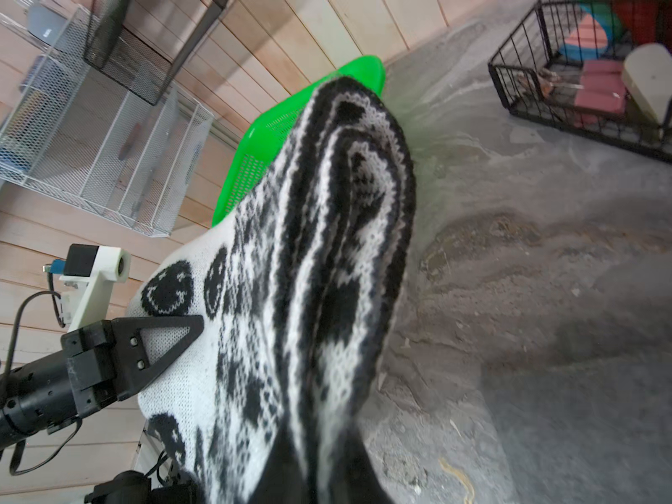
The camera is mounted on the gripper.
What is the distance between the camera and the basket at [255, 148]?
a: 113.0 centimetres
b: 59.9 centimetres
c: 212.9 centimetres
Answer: b
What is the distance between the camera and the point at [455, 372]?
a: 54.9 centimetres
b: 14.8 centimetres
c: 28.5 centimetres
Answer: c
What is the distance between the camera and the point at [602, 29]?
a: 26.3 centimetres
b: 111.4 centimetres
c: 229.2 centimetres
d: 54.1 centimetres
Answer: a
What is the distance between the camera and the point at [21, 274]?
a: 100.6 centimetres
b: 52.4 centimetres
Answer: b
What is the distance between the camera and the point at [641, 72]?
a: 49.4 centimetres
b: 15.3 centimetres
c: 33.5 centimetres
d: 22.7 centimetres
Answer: d
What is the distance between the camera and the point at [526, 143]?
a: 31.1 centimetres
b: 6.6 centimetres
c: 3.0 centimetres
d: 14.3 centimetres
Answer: a
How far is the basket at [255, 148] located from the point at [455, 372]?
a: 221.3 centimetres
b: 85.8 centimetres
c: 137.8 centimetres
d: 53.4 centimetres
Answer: d
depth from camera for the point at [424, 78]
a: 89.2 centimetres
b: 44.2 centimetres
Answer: b
